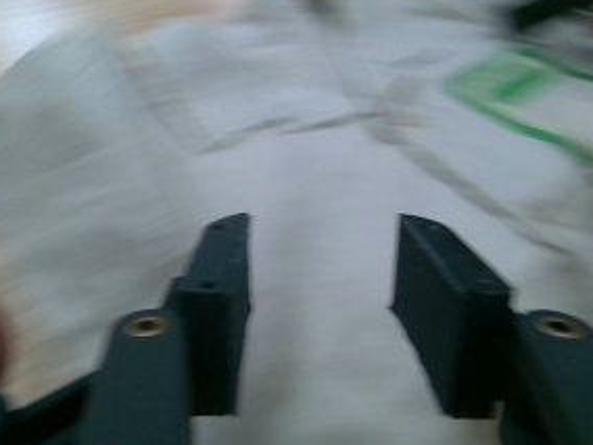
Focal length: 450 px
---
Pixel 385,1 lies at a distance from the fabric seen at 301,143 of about 191 mm.
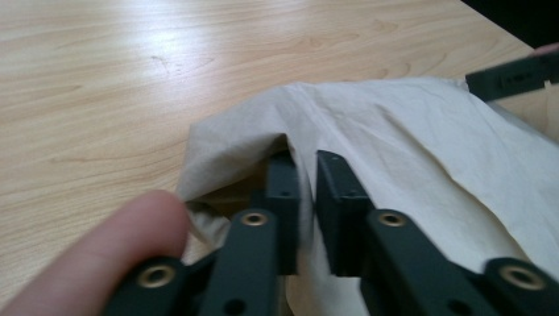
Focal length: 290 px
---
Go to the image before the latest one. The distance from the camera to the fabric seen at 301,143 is 219 mm.
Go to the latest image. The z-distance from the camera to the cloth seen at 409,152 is 160 mm.
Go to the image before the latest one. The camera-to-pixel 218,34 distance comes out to 281 mm.
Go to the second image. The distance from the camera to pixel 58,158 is 161 mm.
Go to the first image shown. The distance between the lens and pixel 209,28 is 287 mm.
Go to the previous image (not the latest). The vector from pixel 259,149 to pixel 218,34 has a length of 111 mm.
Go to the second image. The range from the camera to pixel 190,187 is 122 mm.
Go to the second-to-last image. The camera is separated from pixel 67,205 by 177 mm.
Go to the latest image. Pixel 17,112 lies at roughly 172 mm from the camera.
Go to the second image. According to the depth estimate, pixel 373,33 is 311 mm from the camera.
